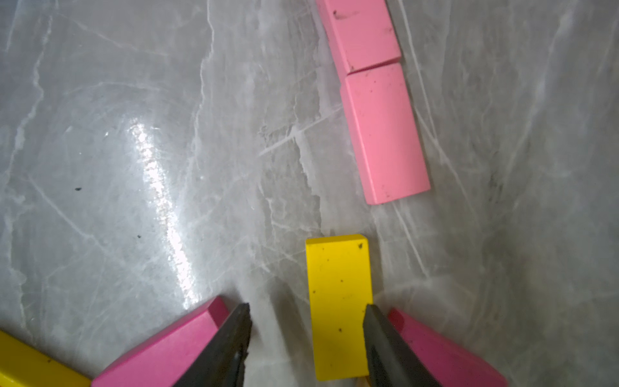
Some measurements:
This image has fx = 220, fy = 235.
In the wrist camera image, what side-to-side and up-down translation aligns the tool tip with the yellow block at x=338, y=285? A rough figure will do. right 14 mm and up 6 mm
